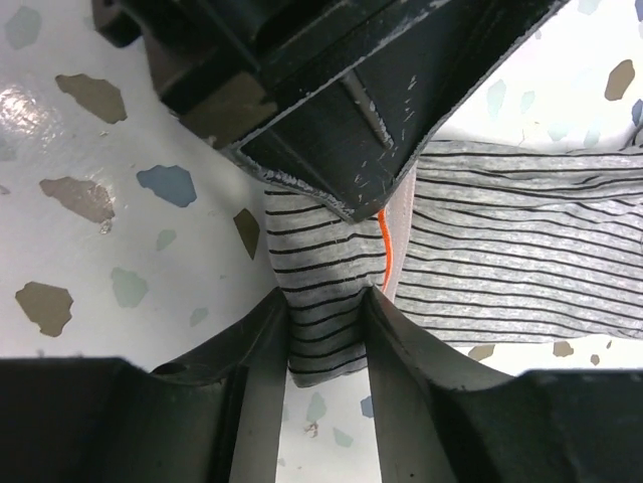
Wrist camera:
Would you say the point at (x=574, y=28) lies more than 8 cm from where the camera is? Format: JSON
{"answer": true}
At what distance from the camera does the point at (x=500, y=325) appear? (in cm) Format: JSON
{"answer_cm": 18.1}
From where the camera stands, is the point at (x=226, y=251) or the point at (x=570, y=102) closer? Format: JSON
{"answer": "point at (x=226, y=251)"}
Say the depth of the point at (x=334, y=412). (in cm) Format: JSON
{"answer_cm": 17.9}
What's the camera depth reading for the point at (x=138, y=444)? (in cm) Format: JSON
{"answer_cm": 3.8}
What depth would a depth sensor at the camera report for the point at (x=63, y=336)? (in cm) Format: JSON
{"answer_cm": 13.2}
